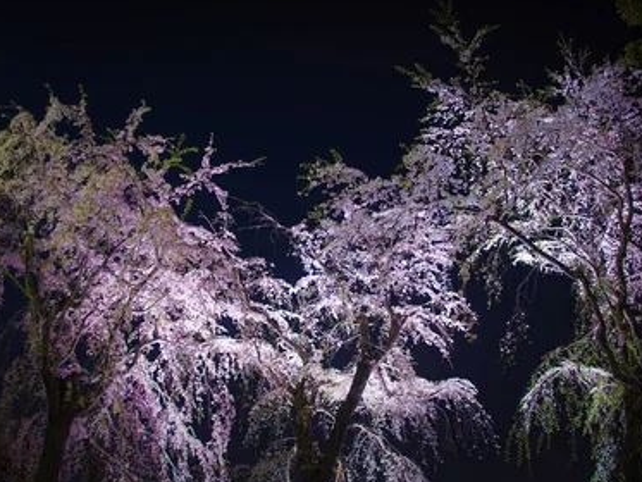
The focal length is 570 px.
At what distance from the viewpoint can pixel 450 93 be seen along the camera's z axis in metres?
11.2

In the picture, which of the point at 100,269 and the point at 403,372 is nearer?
the point at 100,269

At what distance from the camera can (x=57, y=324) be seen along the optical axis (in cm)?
1114

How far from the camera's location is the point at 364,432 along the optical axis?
15.2m

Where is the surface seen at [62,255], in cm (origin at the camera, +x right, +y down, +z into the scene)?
(-442, 24, 1001)

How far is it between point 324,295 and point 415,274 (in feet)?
7.63

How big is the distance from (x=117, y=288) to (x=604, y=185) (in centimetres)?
915

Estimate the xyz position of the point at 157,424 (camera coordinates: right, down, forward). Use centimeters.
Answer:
(-354, 397, 1268)

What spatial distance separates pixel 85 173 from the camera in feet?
35.1

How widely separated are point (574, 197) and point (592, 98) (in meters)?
1.89

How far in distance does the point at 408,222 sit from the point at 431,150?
1.83 metres

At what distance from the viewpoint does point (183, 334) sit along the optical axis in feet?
41.2

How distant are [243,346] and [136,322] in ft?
7.83

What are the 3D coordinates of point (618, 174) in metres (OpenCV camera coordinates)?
(5.39, -1.20, 10.15)

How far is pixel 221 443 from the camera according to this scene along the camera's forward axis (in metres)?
12.8

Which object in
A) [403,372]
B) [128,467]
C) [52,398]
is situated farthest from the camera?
[403,372]

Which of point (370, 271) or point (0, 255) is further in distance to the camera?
point (370, 271)

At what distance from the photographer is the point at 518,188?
32.9ft

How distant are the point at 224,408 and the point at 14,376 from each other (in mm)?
4207

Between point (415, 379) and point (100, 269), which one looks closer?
point (100, 269)

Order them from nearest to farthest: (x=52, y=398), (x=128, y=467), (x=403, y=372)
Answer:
(x=52, y=398) → (x=128, y=467) → (x=403, y=372)

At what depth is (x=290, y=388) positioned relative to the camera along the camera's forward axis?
42.9 ft

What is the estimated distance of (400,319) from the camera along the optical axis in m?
12.8
